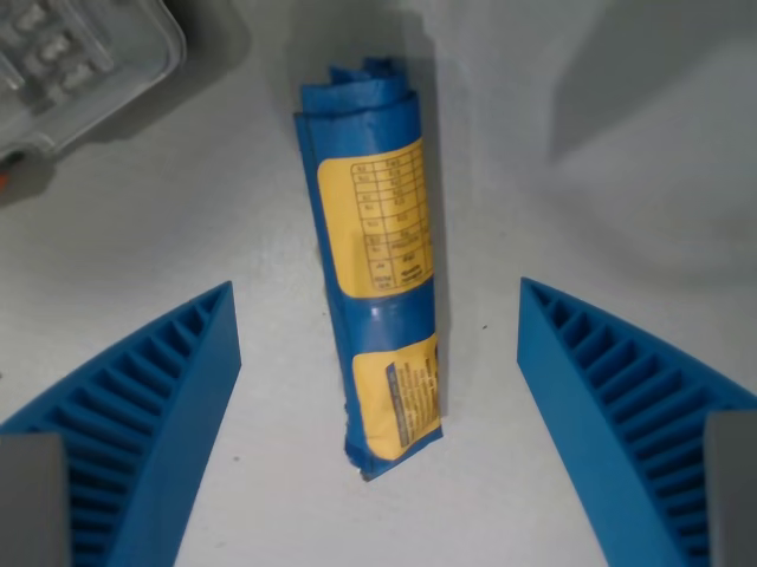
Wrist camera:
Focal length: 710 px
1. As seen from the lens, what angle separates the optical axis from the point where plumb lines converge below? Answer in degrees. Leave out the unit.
25
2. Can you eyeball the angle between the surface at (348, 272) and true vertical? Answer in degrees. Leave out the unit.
64
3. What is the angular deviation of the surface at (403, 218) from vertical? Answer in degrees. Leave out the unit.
68
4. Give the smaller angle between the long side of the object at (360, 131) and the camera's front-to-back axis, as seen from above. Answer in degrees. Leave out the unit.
5
